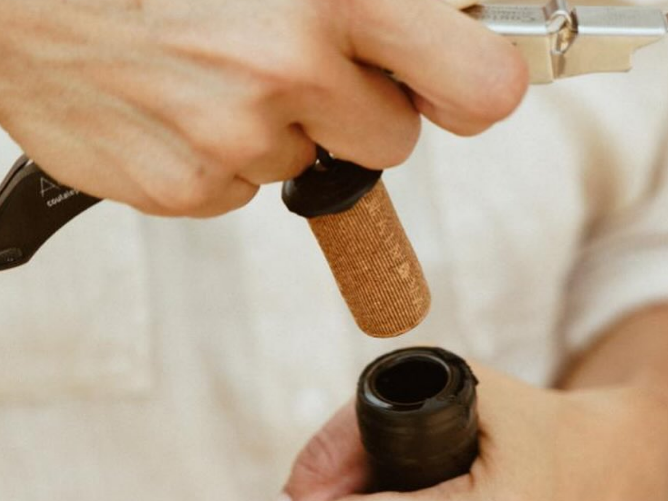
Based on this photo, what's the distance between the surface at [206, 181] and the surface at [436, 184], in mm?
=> about 219 millimetres
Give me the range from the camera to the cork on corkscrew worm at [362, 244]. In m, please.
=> about 0.401 metres
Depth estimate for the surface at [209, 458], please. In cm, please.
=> about 61.5 centimetres
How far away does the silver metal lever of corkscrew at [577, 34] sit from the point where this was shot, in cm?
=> about 38.7 centimetres
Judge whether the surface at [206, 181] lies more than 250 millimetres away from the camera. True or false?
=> true
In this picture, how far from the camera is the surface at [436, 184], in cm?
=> about 59.3 centimetres
